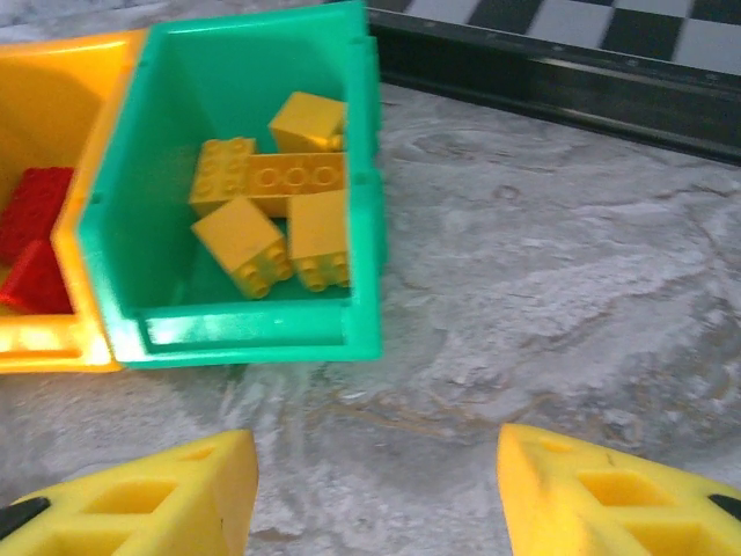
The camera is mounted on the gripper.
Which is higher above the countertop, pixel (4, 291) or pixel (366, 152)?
pixel (366, 152)

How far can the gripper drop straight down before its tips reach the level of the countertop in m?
0.12

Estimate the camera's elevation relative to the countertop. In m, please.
0.22

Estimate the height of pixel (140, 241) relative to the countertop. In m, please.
0.06

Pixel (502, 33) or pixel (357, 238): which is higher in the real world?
pixel (357, 238)

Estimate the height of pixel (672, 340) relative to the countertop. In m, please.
0.00

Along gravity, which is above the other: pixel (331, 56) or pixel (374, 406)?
pixel (331, 56)

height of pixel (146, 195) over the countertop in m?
0.06

